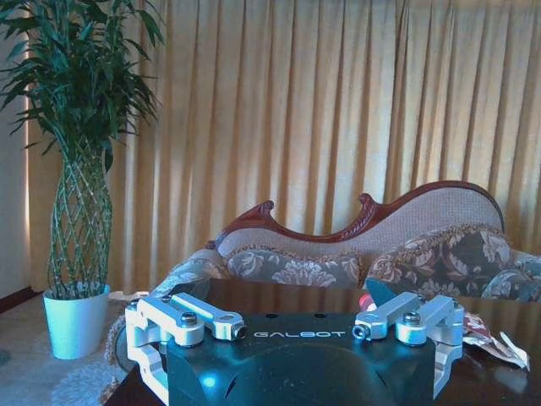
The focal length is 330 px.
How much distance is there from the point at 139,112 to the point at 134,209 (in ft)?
2.31

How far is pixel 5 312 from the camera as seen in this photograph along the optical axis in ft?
7.42

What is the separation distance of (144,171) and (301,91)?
1.28 meters

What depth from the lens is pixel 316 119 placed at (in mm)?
2383

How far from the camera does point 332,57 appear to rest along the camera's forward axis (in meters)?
2.34

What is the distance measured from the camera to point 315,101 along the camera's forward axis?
2.37m

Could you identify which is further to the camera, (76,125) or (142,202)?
(142,202)

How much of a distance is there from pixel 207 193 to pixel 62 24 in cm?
128.0

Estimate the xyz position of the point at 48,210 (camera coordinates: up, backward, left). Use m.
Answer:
(-0.022, -2.426, 1.641)

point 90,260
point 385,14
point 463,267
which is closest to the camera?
point 463,267

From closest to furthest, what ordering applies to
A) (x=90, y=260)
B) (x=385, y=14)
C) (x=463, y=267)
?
1. (x=463, y=267)
2. (x=90, y=260)
3. (x=385, y=14)

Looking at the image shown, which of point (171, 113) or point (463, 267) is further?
point (171, 113)

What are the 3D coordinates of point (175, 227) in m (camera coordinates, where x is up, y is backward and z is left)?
(-0.149, -2.489, 0.721)

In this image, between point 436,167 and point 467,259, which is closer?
point 467,259

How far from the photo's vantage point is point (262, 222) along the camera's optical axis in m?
1.91

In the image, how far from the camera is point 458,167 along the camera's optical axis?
2.43 meters

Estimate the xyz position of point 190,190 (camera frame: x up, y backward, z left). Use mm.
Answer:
(122, -2457, 599)

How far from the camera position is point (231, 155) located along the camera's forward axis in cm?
242.2

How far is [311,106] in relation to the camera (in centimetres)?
237.6

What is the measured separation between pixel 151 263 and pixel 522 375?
2.38 metres

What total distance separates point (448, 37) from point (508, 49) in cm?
43.0

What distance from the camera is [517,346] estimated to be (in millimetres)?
541

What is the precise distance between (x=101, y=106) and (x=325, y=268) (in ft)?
4.73
